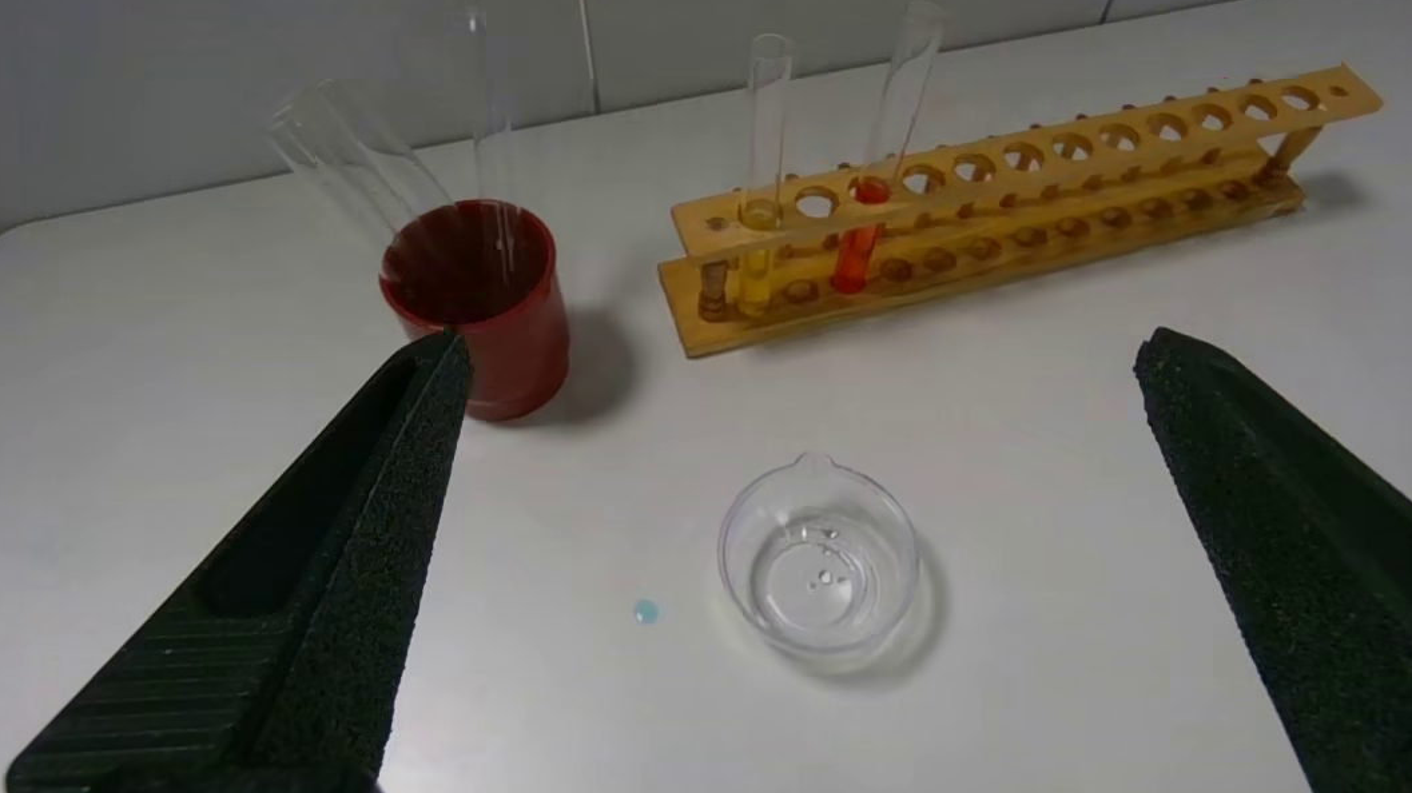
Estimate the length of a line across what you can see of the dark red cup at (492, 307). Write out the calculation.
True size: about 10.9 cm
Edges: (435, 211), (548, 399)
Size in the image = sqrt((548 - 435)^2 + (399 - 211)^2) = 219 px
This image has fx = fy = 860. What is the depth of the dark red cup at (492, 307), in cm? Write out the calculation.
Distance from the camera = focal length * true size / size in the image = 860 * 10.9 / 219 = 42.8 cm
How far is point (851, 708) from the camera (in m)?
0.38
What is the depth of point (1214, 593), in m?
0.41
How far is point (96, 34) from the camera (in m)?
0.47
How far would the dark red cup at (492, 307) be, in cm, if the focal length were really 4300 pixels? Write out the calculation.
Distance from the camera = focal length * true size / size in the image = 4300 * 10.9 / 219 = 214.0 cm
